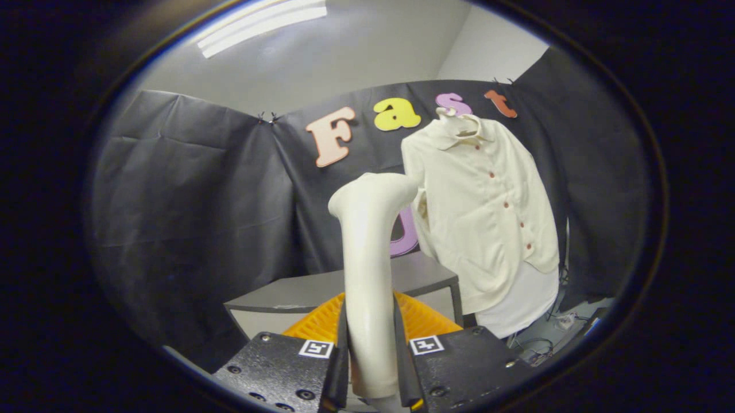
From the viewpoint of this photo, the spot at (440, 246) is 413 millimetres away.
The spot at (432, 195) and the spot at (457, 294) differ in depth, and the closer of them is the spot at (457, 294).
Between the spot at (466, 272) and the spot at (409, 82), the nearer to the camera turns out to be the spot at (466, 272).
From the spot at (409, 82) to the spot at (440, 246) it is 1104 millimetres.
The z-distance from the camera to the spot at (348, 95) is 880 millimetres.
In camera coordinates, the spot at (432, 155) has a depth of 456 millimetres.
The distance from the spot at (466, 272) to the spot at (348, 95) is 1127 millimetres.
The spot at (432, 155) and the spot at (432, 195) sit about 127 millimetres from each other.
